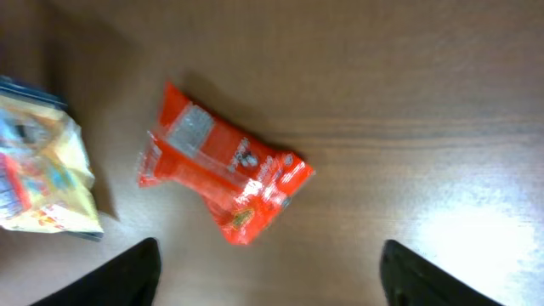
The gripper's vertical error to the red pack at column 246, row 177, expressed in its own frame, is 6.3 cm down.
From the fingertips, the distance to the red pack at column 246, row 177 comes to 17.6 cm.
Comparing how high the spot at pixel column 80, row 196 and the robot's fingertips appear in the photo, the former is higher.
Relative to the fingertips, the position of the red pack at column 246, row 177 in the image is higher.
